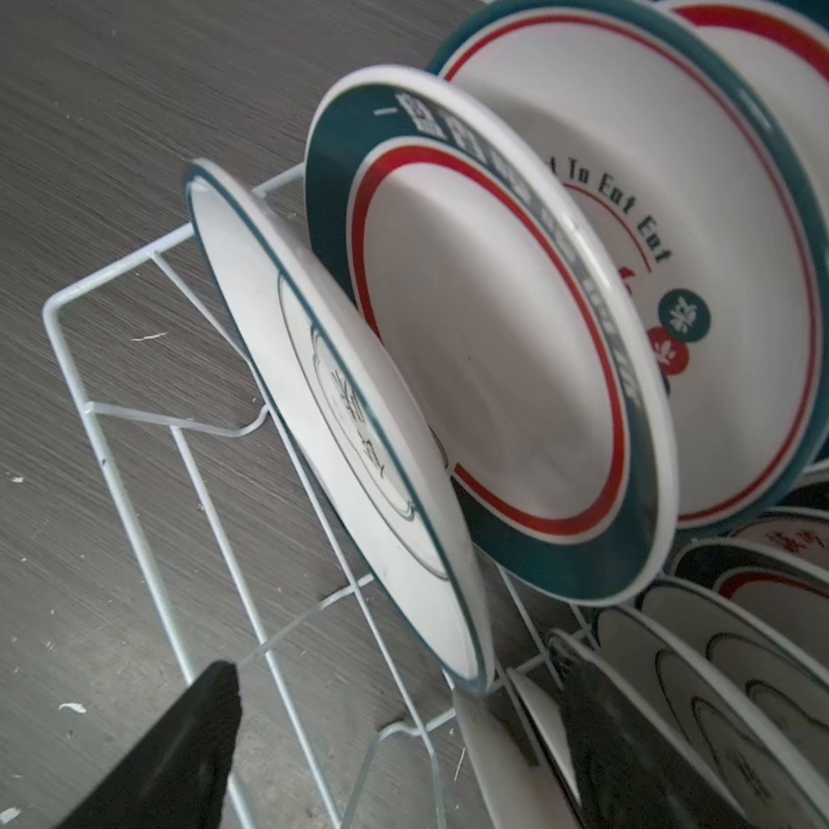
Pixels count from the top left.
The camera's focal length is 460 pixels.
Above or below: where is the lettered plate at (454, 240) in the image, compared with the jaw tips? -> above
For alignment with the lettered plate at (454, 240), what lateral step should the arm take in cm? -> right 1.3 cm
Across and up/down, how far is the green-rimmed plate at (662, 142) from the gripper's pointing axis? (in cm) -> right 7.6 cm / up 9.5 cm
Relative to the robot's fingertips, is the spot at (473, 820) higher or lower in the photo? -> lower
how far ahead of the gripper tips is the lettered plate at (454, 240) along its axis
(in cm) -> about 9.8 cm
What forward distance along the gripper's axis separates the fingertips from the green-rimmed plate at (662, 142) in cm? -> about 10.0 cm
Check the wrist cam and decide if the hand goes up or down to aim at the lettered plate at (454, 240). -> up
